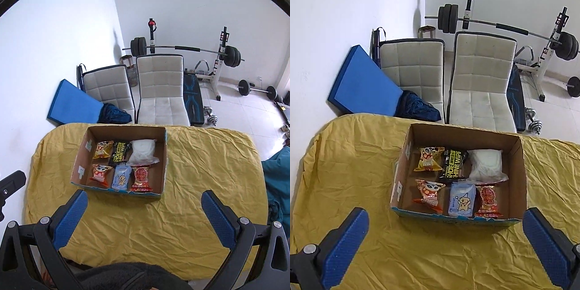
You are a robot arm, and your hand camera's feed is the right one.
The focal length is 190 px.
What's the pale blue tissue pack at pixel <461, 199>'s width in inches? It's about 3 in across.
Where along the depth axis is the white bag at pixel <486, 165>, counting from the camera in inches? Looks like 20 in.
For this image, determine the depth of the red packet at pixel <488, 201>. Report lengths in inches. Its depth is about 19 in.
